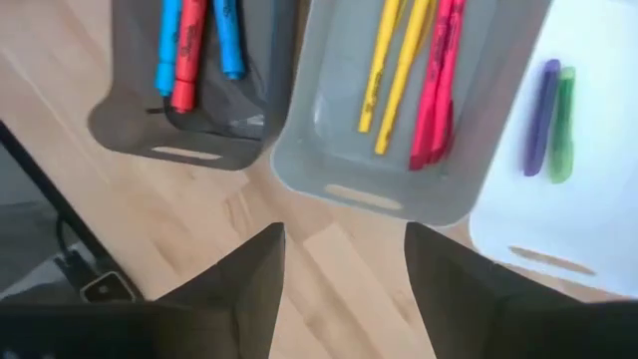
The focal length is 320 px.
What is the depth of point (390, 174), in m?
0.28
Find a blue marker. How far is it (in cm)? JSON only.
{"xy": [233, 69], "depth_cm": 27.0}
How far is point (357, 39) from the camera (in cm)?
26.3
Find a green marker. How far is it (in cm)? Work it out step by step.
Location: (561, 158)
Edges: (561, 183), (564, 68)
Size in the image = √((564 − 561)² + (183 − 68)²) = 115 px
Actual size ≈ 8.9 cm
Distance from the camera = focal length × actual size / size in the image = 320 × 8.9 / 115 = 24.8 cm
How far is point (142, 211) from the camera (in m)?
0.34
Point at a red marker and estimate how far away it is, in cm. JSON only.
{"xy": [184, 106], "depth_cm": 28.8}
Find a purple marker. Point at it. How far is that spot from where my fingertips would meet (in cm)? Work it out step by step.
Where the fingertips would meet: pixel (347, 236), depth ≈ 10.9 cm
Purple marker: pixel (543, 114), depth ≈ 24.9 cm
Ahead = object depth − fingertip depth = 24.9 − 10.9 = 14.0 cm
Right of the fingertips ≈ 16.6 cm
Down from the fingertips ≈ -7.1 cm
Total distance = √(ahead² + right² + down²) = √(14.0² + 16.6² + (-7.1)²) = 22.8 cm
